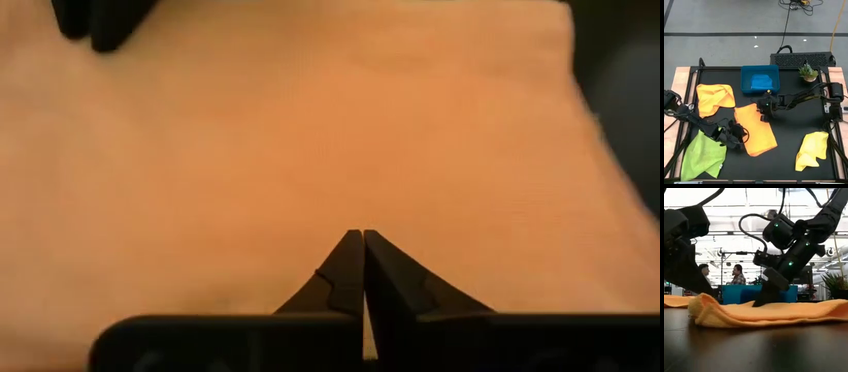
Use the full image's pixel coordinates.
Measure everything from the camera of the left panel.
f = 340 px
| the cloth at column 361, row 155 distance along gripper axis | 5.9 cm |
